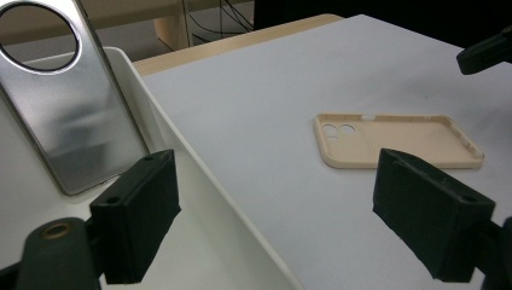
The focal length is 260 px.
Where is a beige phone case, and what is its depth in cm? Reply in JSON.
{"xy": [399, 140], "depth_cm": 29.9}
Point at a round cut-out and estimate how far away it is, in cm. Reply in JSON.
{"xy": [39, 38], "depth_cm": 131.4}
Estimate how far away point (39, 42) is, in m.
2.038
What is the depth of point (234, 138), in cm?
29.5
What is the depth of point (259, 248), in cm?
11.6
